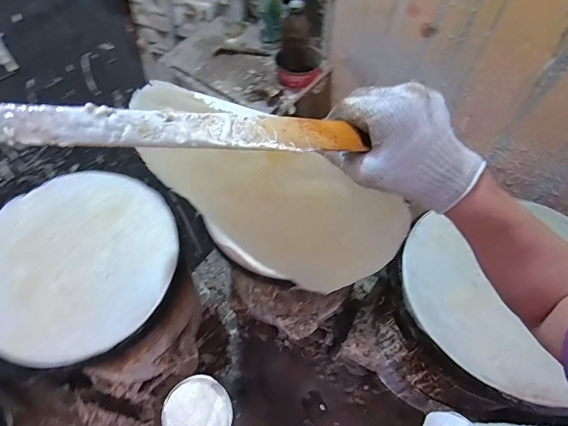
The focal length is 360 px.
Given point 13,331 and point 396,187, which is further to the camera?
point 13,331

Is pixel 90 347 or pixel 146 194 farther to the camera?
pixel 146 194

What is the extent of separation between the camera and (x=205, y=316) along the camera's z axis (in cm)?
110.3

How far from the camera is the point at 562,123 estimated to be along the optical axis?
773 millimetres

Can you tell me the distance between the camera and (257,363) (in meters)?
1.461

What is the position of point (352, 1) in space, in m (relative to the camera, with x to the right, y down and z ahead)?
(0.160, -0.508, 0.911)

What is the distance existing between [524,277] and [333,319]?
30.96 inches

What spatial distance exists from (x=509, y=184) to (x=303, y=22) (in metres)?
0.645

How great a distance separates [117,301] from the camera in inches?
24.24

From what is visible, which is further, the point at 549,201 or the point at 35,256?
the point at 549,201

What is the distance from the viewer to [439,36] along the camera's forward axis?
83.5 centimetres

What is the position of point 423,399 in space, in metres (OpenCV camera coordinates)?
(0.316, 0.430, 0.841)

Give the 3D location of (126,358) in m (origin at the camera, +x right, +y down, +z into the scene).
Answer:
(-0.326, 0.301, 0.709)

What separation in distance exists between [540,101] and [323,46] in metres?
0.552

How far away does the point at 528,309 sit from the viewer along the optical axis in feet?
1.316

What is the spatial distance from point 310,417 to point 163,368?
2.542ft

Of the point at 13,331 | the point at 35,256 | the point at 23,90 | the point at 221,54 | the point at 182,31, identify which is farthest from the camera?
the point at 182,31

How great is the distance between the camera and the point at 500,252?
14.60 inches

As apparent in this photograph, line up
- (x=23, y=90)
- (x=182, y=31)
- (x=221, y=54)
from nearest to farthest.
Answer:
1. (x=23, y=90)
2. (x=221, y=54)
3. (x=182, y=31)

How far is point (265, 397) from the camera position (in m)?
1.384

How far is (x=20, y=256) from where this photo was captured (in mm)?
635

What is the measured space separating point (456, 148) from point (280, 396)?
1338mm

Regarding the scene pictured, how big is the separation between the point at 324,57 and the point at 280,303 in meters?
0.711
